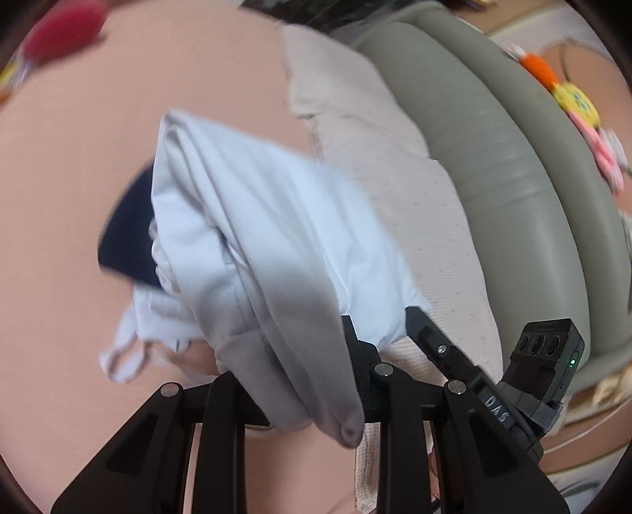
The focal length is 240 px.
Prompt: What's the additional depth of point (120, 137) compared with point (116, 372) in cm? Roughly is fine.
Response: 6cm

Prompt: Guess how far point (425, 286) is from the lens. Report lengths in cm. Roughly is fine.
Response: 38cm

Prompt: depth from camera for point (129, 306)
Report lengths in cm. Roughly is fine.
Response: 17cm

